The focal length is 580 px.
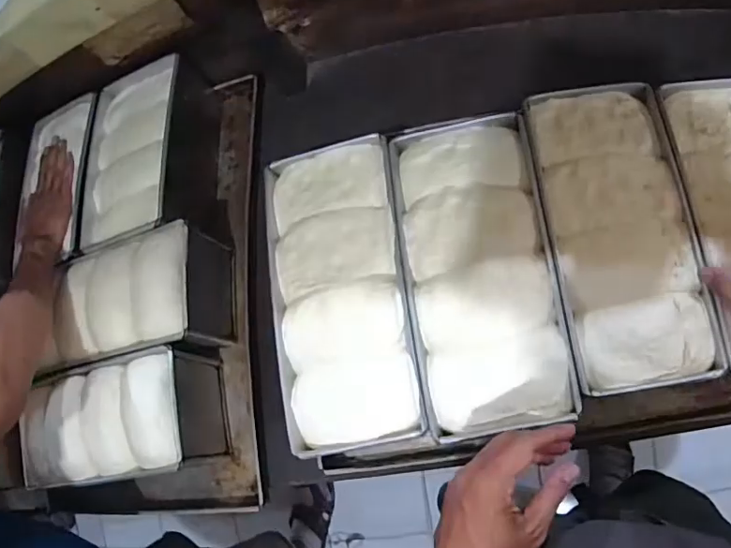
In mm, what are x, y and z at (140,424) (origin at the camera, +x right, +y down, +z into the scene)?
(-274, 158, 626)

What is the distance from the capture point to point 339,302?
594mm

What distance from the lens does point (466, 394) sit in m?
0.529

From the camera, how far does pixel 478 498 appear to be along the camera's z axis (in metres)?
0.384

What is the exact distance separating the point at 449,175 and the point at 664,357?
284 mm

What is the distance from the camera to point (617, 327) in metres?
0.496

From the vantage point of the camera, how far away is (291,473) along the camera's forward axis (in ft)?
4.779

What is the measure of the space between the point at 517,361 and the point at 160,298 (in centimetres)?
42.1

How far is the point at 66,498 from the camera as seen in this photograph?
72.7 cm

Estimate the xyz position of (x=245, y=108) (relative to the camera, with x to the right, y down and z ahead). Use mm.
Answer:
(-194, -250, 844)

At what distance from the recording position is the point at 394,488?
150.8 cm

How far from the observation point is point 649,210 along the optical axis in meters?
0.519

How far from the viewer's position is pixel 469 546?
1.229ft

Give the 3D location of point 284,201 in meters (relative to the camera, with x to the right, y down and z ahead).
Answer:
(-0.095, -0.083, 0.649)
